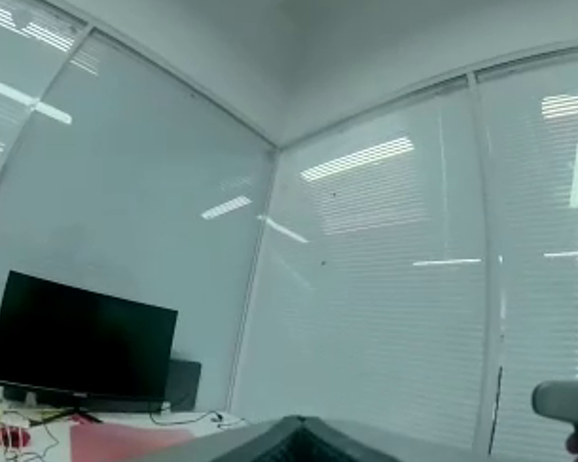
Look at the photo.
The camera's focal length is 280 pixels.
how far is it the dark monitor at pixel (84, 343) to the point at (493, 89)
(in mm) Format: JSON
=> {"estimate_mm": 1881}
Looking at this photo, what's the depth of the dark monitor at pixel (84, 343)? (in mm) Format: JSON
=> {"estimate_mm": 811}
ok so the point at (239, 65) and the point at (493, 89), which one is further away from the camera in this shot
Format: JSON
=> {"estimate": "point at (239, 65)"}
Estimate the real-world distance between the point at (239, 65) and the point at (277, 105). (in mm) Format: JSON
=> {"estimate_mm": 376}
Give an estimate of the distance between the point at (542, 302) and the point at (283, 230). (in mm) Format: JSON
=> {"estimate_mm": 1225}
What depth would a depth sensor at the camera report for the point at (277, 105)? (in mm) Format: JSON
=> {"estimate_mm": 2016}
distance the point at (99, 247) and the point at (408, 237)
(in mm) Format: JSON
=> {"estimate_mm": 1246}
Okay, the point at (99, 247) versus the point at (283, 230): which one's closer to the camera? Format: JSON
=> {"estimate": "point at (99, 247)"}
